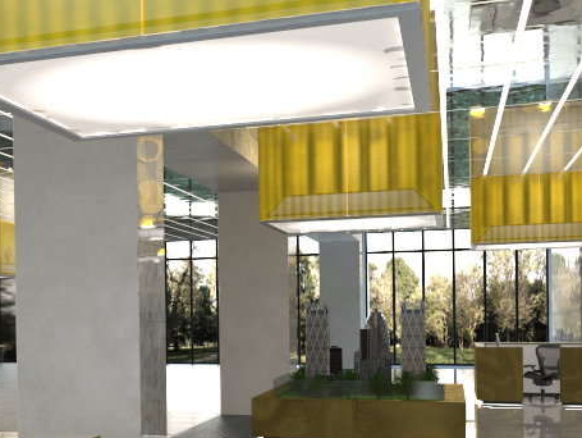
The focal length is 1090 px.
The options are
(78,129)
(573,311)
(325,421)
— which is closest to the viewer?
(78,129)

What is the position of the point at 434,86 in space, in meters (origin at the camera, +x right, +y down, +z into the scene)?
(2.03, -1.99, 18.71)

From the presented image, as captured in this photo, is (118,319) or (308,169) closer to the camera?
(118,319)

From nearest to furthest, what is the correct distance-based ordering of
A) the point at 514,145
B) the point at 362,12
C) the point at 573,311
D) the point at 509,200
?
1. the point at 362,12
2. the point at 514,145
3. the point at 509,200
4. the point at 573,311

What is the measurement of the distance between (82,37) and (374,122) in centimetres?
1465

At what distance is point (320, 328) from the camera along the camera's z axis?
23.8 m

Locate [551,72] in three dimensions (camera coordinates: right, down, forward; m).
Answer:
(3.54, -2.06, 18.28)

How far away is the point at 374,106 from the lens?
32.2 feet

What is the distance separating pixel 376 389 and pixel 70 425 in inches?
358

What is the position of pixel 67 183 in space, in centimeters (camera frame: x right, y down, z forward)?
(-269, -48, 1378)

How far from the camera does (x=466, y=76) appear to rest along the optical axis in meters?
18.1

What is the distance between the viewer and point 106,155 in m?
13.7

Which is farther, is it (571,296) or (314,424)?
(571,296)

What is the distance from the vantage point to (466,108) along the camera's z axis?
20925 millimetres

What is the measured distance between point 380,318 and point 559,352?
747 cm

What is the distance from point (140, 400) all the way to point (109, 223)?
221 cm

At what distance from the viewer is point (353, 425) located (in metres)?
21.3

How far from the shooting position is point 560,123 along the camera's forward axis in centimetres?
2338

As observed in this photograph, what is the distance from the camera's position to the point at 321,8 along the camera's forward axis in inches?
265

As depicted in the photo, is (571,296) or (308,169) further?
(571,296)

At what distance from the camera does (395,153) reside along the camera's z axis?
21.2 metres

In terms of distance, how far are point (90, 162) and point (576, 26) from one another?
6.08 metres

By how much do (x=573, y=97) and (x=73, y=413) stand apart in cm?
1079
